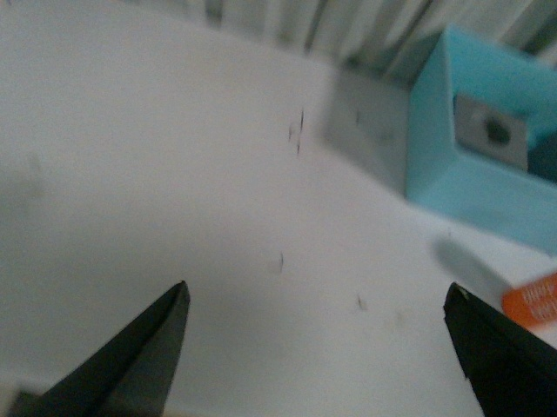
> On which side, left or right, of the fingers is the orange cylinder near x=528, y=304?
Right.
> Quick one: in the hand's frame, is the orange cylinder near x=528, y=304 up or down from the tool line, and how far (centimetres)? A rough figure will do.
Down: 18 centimetres.
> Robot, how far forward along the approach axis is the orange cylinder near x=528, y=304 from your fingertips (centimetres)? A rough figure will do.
Approx. 17 centimetres.
